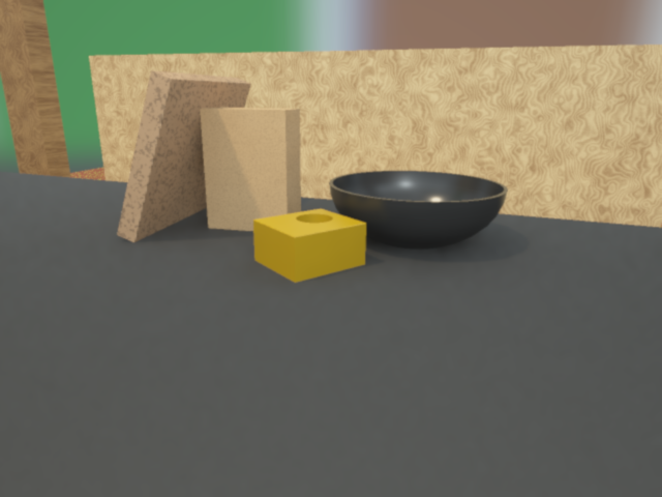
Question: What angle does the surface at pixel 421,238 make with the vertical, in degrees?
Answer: 46

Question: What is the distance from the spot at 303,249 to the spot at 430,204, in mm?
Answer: 102

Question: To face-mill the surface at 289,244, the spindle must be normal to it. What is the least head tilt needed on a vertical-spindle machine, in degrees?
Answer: 90

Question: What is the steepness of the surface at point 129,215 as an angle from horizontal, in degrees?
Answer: 90

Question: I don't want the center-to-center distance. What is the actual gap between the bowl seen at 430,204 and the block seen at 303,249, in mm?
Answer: 10

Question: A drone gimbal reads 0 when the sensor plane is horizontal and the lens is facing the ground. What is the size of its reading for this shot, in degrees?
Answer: 72

